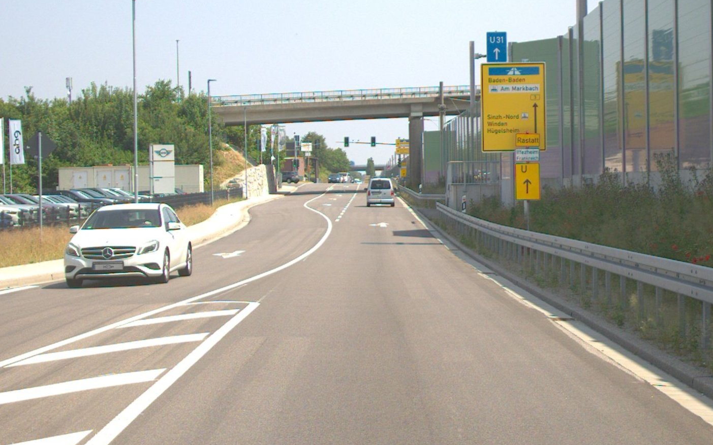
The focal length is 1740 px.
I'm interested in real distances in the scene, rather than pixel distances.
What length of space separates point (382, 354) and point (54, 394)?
4.09 meters

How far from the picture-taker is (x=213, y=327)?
1948cm

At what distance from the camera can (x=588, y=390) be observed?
43.1 feet

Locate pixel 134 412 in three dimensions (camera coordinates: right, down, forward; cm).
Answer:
(-148, 126, 1167)

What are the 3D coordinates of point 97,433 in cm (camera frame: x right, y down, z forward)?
(-157, 127, 1065)

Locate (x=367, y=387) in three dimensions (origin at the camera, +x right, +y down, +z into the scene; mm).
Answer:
(86, 1245, 13199)

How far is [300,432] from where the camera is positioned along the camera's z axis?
1065 cm

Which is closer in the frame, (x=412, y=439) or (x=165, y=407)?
(x=412, y=439)

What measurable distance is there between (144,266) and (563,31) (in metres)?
22.7

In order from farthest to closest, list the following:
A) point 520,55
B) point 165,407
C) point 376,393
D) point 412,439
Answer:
point 520,55 → point 376,393 → point 165,407 → point 412,439

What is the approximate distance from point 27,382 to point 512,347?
5034 mm

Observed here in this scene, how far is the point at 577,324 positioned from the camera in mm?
20439

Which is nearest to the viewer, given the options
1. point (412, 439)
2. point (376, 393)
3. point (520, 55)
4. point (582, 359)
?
point (412, 439)

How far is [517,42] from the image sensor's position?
50.9m

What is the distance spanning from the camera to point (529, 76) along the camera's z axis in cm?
5088

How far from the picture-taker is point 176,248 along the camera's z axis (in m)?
31.1

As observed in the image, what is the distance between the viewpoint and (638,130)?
42216mm

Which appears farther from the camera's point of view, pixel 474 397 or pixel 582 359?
pixel 582 359

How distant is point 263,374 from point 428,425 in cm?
333

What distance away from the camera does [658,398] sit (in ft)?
41.8

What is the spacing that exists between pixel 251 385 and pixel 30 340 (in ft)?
19.9

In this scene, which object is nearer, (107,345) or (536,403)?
(536,403)

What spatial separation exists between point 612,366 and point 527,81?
3635 centimetres
